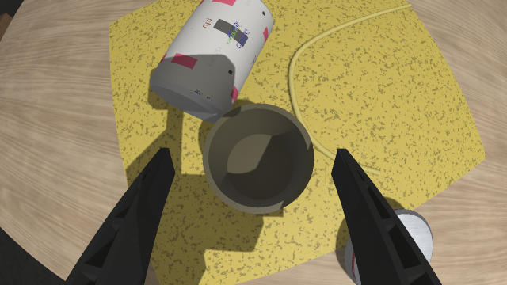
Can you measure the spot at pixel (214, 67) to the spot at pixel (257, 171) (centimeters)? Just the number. 9.6
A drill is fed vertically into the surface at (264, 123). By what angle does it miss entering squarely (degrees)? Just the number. 88
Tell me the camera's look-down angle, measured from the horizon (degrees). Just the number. 78
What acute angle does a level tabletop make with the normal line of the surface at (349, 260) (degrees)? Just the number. 0
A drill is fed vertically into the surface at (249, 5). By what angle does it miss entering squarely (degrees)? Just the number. 33
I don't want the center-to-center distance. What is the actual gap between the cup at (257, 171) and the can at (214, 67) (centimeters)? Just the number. 1.1
